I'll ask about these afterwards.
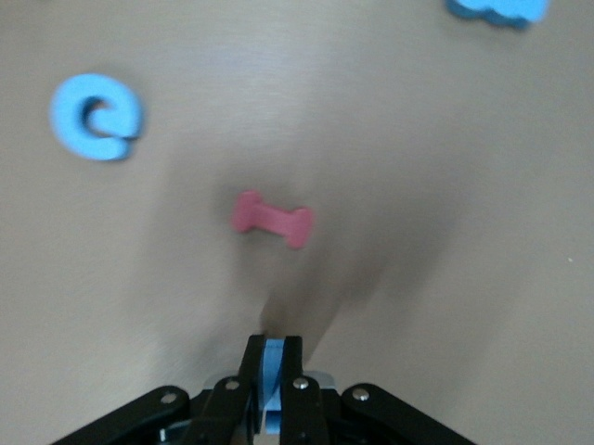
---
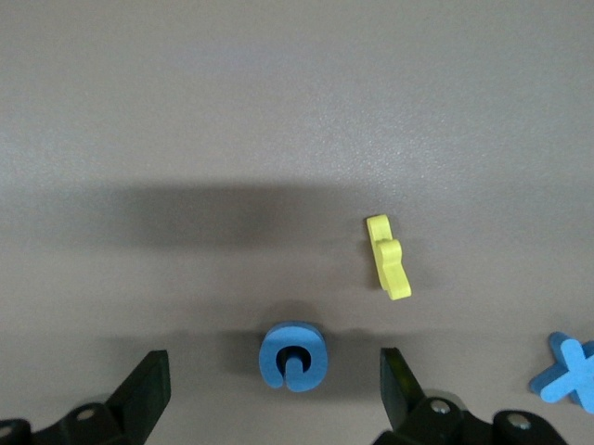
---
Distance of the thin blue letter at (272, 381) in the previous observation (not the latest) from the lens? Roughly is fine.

14 cm

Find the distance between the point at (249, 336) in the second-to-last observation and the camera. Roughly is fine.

16 cm

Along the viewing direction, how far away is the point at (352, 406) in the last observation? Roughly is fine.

17 cm

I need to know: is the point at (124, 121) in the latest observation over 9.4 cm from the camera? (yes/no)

yes

